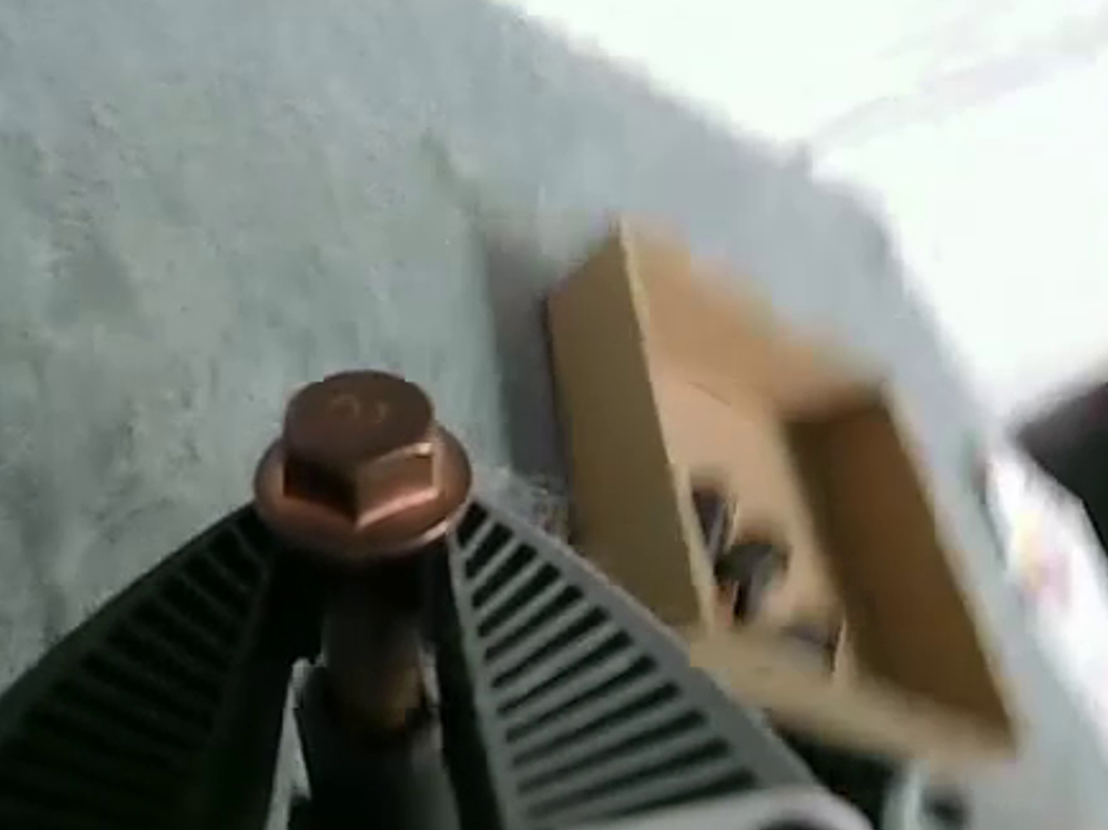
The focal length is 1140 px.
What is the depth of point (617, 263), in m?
0.370
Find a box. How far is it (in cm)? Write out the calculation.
Pixel: (635, 329)
Edges: (551, 297), (1014, 738)
Size in the image = sqrt((1014 - 551)^2 + (738 - 297)^2) = 639 px
Actual size ≈ 19.8 cm
Distance from the camera = focal length * actual size / size in the image = 1140 * 19.8 / 639 = 35.3 cm
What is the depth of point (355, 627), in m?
0.118
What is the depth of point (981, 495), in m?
0.552
